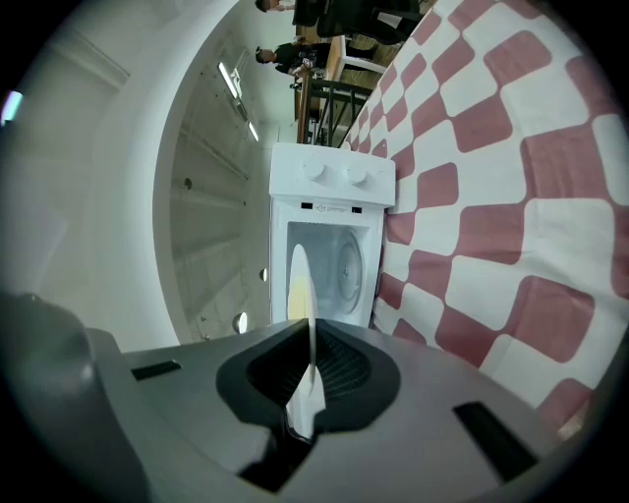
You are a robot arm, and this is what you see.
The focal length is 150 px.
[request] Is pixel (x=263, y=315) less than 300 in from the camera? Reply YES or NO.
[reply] YES
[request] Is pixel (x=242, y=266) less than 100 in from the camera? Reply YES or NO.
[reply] NO
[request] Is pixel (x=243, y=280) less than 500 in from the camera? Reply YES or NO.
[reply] YES
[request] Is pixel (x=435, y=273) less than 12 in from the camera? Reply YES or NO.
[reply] YES
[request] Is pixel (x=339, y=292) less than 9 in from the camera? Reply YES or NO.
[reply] NO
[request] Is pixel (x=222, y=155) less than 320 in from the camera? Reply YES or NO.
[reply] YES
